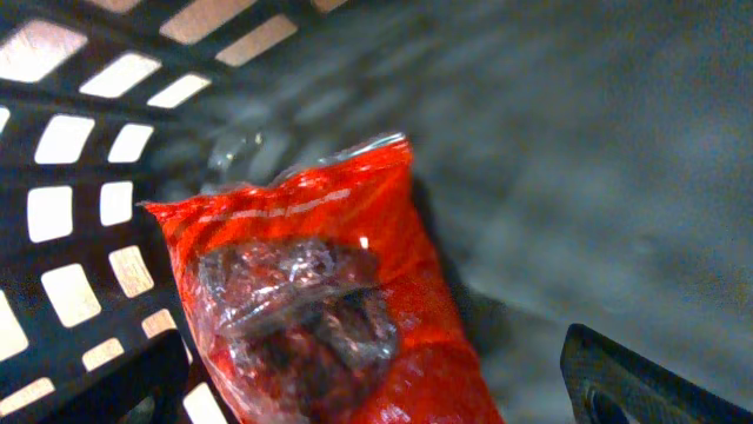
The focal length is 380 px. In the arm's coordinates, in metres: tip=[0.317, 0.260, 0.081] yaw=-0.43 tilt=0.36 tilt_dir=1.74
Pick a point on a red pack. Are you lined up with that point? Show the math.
Red pack: at (333, 345)
Spot straight below the gripper: (398, 291)
Offset right in the image ≈ -0.021 m
Offset up in the image ≈ -0.019 m
Image right, in the arm's axes = (cos(yaw), sin(yaw)) = (cos(-0.43), sin(-0.43)) = (0.909, -0.417)
Image up, in the arm's axes = (-sin(yaw), cos(yaw)) = (0.417, 0.909)
Move = offset right × image right + offset up × image up = -0.021 × (0.909, -0.417) + (-0.019) × (0.417, 0.909) = (-0.027, -0.009) m
New position = tip + move = (0.317, 0.260) + (-0.027, -0.009) = (0.290, 0.251) m
Length of the move = √((-0.027)² + (-0.009)²) = 0.028 m
Lined up (within 0.02 m)? 0.028 ≥ 0.02, so no
